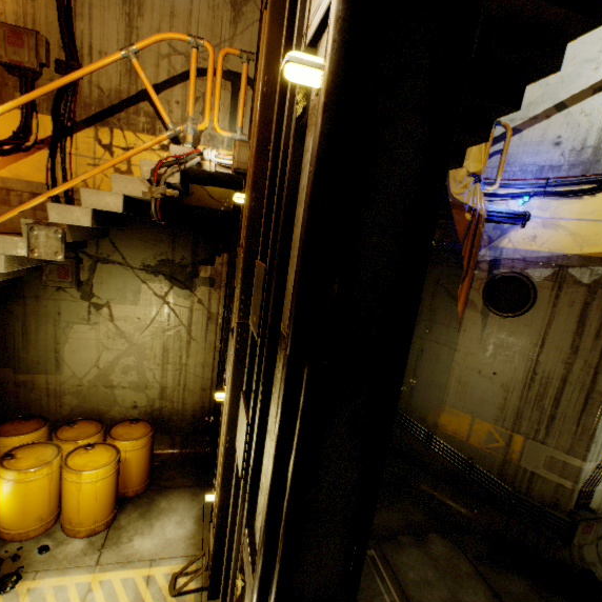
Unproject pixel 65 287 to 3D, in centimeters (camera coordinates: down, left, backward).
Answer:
(-23, 432, -608)

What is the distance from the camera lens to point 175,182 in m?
4.58

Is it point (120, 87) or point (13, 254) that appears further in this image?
point (120, 87)

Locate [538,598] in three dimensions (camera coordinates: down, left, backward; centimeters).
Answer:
(472, -375, -531)

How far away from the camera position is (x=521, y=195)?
6004mm

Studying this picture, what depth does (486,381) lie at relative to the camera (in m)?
6.53

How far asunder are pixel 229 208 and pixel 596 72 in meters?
6.34

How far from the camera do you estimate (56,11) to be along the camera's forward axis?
17.8ft

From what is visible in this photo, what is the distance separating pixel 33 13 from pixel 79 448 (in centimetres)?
702

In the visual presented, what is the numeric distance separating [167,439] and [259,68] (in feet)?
23.3

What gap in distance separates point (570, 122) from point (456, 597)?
7700 millimetres

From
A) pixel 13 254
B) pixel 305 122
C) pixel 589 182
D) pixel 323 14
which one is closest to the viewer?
pixel 323 14

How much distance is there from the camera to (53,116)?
5649 millimetres

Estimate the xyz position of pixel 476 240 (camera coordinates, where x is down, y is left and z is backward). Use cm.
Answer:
(-100, -292, -575)

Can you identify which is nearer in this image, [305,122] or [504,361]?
[305,122]

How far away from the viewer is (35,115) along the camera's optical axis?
18.4 feet

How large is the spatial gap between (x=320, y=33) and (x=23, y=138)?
20.9 ft

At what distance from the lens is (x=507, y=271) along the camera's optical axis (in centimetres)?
625

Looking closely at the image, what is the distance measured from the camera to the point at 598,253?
5457mm

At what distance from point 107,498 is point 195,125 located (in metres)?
5.77

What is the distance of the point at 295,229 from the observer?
1.79m

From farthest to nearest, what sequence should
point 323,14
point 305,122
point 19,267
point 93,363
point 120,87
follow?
point 93,363
point 120,87
point 19,267
point 305,122
point 323,14
